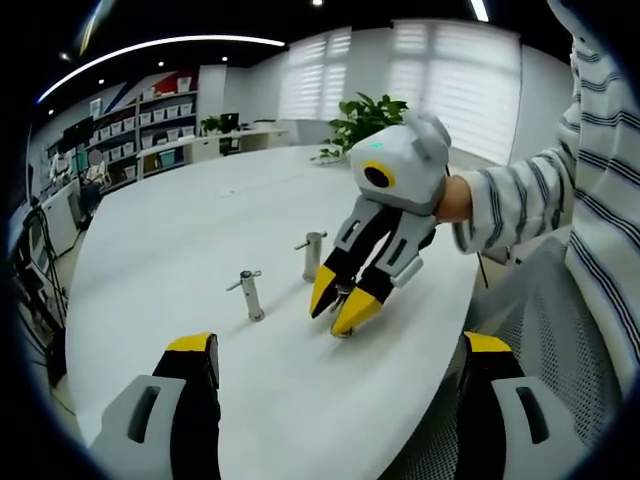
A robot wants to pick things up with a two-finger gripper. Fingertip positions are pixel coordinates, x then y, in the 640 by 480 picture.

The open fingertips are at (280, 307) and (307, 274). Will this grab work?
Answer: No

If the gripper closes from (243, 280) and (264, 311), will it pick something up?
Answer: Yes

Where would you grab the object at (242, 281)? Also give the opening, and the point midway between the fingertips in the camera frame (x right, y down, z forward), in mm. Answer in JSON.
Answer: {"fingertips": [[228, 314], [265, 282]], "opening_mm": 56, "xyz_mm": [-88, 53, 198]}

